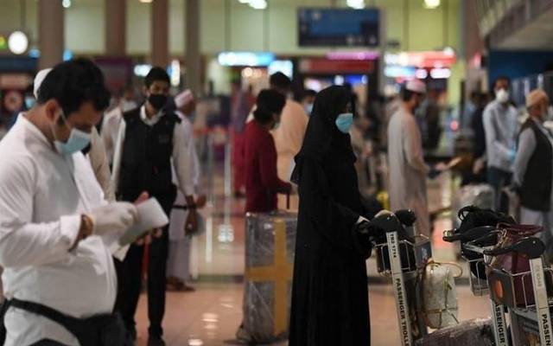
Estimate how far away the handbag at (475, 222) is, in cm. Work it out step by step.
Edge pixels: (507, 214), (475, 276)
True size: about 34.0 cm
Size in pixels = sqrt((507 - 475)^2 + (276 - 214)^2) = 70 px
Focal length: about 1230 px
Depth = focal length * true size / size in pixels = 1230 * 34.0 / 70 = 597.4 cm
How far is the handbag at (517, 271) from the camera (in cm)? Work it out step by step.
Edge pixels: (519, 224), (520, 307)
True size: about 35.4 cm
Size in pixels = sqrt((520 - 519)^2 + (307 - 224)^2) = 83 px
Depth = focal length * true size / size in pixels = 1230 * 35.4 / 83 = 524.6 cm
